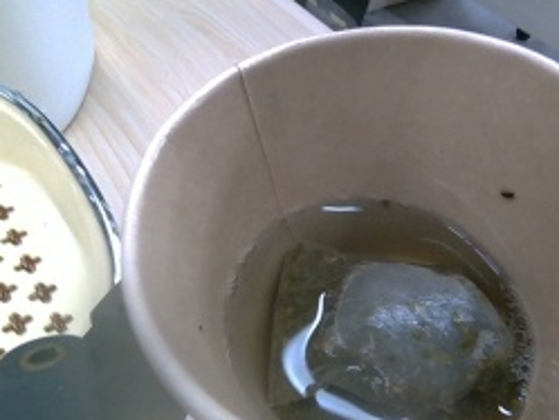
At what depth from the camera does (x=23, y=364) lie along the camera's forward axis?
0.066 metres

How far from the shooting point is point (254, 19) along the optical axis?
0.478m

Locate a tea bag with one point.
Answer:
[402, 342]

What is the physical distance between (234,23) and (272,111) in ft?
1.335

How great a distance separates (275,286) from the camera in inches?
4.82

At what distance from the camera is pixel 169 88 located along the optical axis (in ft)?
1.297

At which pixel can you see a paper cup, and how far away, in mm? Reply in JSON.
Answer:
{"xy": [405, 248], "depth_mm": 129}

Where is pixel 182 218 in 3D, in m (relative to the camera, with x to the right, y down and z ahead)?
(-0.016, 0.002, 0.086)

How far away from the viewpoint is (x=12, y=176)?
182 millimetres

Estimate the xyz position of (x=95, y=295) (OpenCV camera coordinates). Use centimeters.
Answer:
(-5.4, 2.5, 15.0)

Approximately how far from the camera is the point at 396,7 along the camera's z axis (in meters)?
1.912

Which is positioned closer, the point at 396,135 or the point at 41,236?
the point at 396,135

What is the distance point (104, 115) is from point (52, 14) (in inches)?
3.12

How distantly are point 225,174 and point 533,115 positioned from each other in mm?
59

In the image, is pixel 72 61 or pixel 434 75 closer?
pixel 434 75

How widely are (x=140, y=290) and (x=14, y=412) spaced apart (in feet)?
0.062

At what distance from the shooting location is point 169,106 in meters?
0.381

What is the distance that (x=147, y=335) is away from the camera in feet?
0.203

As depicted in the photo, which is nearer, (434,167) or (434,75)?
(434,75)
